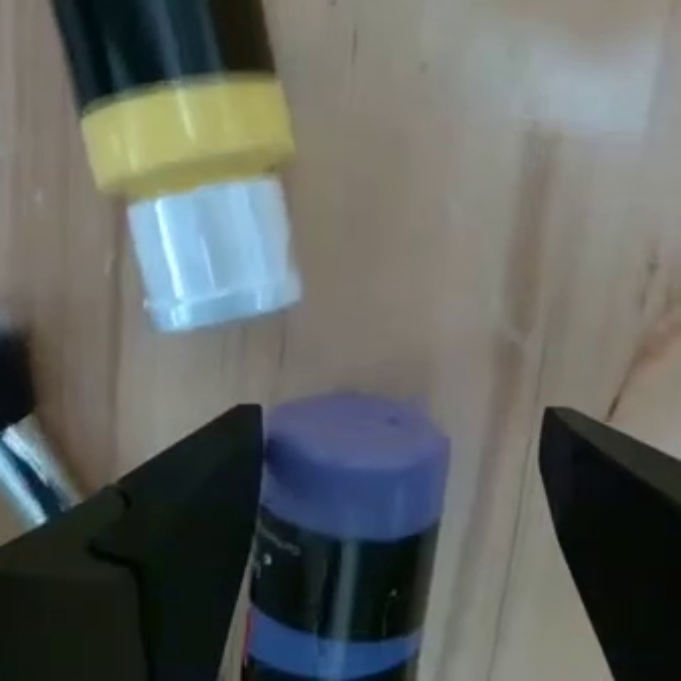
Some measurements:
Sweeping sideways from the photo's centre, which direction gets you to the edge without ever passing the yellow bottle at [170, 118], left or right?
Right.
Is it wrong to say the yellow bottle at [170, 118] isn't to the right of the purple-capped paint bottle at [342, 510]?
No.
